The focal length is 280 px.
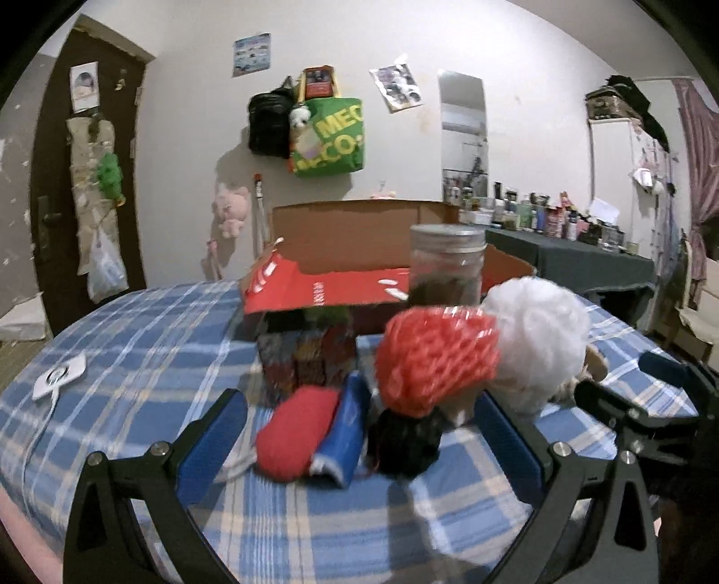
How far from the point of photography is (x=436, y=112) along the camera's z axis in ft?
3.801

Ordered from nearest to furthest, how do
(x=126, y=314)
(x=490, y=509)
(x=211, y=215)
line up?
(x=490, y=509)
(x=126, y=314)
(x=211, y=215)

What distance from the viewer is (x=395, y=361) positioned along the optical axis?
0.142m

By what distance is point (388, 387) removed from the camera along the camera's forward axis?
0.142 metres

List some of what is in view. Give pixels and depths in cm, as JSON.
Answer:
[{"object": "white pouf", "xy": [536, 342], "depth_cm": 14.3}, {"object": "bed", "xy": [135, 342], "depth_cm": 27.5}]

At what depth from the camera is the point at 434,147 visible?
1.239 m

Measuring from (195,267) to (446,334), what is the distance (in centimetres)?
155.8

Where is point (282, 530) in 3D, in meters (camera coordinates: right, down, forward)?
(-0.040, 0.112, 0.104)

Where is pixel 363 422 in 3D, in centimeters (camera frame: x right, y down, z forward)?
(0.2, 6.7, 15.7)

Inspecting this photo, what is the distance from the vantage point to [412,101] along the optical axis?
3.679ft

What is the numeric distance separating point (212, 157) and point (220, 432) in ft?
4.993

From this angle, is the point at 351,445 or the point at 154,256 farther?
the point at 154,256

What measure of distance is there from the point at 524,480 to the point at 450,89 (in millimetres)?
1715

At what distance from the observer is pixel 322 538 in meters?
0.102

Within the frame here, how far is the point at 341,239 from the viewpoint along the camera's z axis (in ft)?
1.680

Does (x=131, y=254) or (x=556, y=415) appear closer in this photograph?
(x=556, y=415)

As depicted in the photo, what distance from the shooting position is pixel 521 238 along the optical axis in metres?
0.901

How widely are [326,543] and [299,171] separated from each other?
1.256 m
